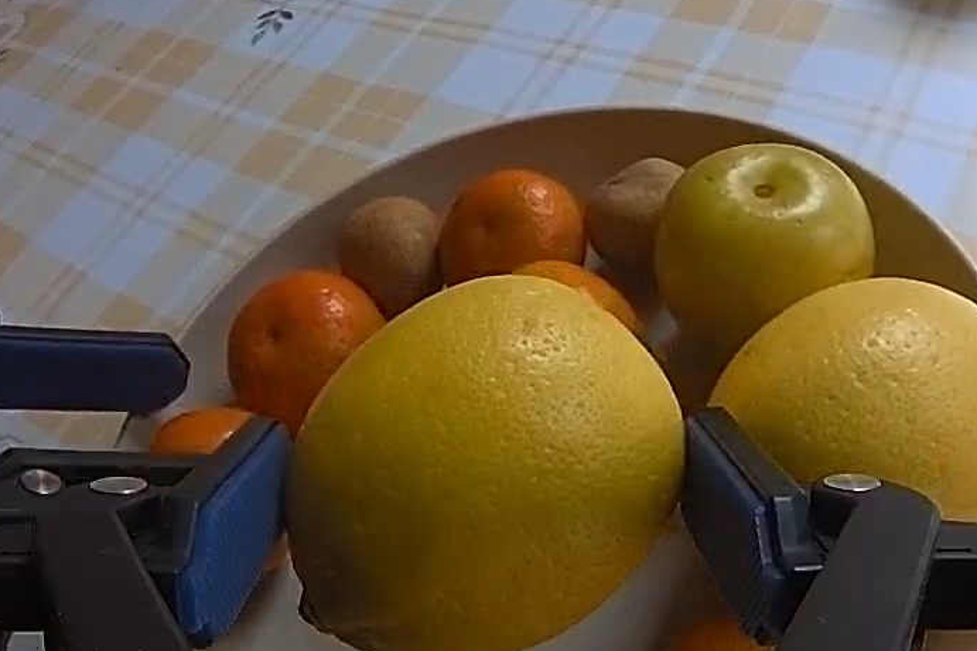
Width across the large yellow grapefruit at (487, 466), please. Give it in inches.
roughly 2.2 in
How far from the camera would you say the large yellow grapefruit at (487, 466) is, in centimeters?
roughly 12.1 cm
